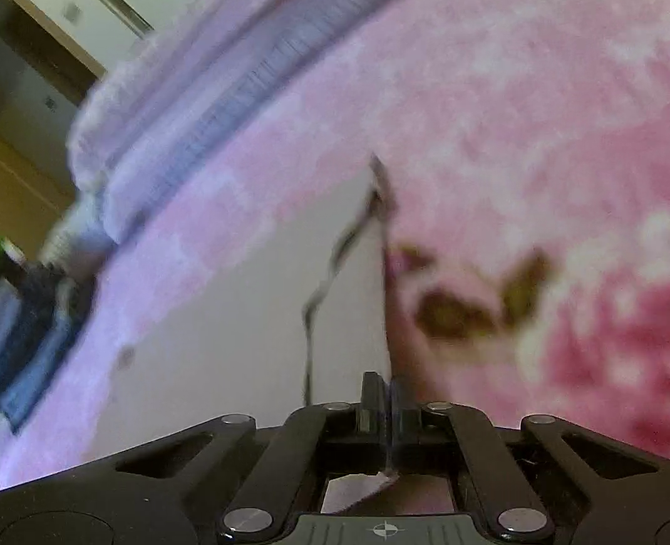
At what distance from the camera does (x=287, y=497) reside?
6.3 centimetres

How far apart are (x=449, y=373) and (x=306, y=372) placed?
63 millimetres

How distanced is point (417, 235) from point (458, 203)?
2.8 cm

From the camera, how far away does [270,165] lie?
52.1 centimetres

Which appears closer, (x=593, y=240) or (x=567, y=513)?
(x=567, y=513)

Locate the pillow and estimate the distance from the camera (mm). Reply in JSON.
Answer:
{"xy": [235, 59], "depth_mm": 699}

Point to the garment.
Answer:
(235, 316)

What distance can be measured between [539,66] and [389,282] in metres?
0.179

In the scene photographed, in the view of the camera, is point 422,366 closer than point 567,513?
No

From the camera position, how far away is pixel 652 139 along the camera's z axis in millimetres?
163

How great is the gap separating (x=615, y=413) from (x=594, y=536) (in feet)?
0.289

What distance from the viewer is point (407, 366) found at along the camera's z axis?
19.2 cm

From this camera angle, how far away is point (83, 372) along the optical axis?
62.3 cm

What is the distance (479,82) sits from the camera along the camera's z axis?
0.999 ft

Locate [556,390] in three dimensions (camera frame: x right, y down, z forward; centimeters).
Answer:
(7.3, 4.0, 13.8)

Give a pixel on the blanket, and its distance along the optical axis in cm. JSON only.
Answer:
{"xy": [605, 102], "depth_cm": 19.9}

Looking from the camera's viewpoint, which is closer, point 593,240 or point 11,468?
point 593,240

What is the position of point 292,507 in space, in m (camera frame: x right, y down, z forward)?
(-0.007, 0.033, 0.060)

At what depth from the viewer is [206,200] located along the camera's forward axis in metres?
0.624

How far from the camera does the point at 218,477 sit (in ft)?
0.233
